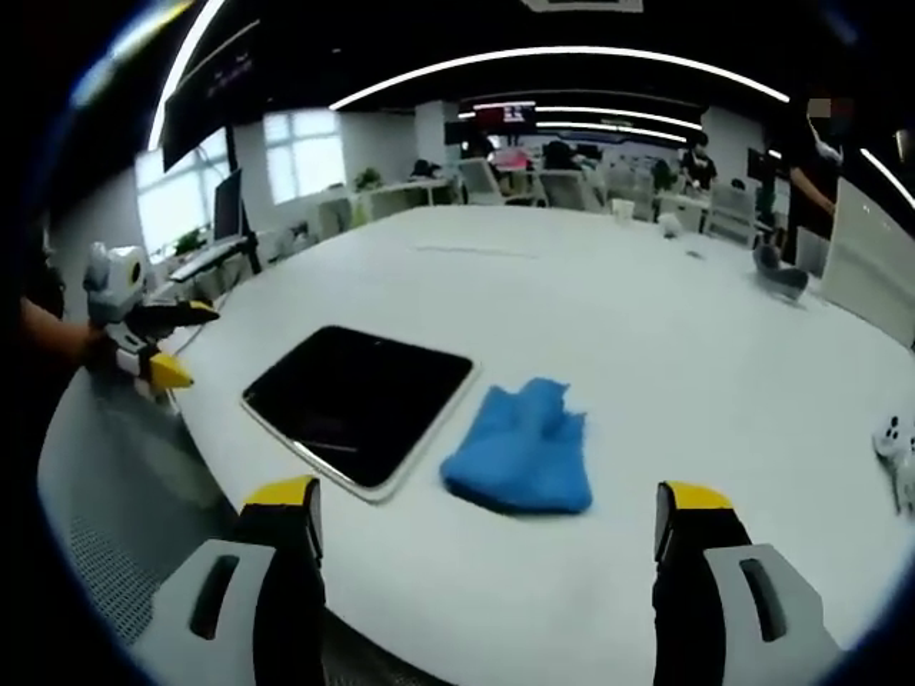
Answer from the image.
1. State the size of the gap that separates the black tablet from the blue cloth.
Around 3.4 centimetres.
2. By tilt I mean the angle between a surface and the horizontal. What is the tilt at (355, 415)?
Around 0°.
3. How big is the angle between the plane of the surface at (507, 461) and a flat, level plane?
Around 9°.
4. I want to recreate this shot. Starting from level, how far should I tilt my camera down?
Around 34°.
